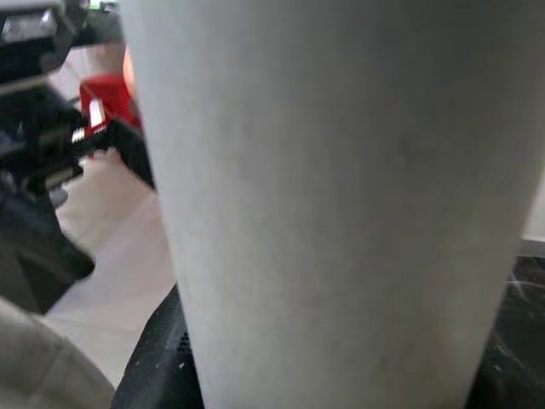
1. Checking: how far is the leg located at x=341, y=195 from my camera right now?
About 0.047 m.
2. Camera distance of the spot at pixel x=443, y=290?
About 0.053 m.
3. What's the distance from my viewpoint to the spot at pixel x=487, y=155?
About 0.047 m.
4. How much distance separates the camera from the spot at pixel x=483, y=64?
About 0.044 m.
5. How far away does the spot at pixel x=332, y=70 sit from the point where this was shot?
About 0.043 m.
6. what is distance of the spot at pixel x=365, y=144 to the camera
About 0.045 m.
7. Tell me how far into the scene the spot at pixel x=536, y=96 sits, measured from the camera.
About 0.047 m.
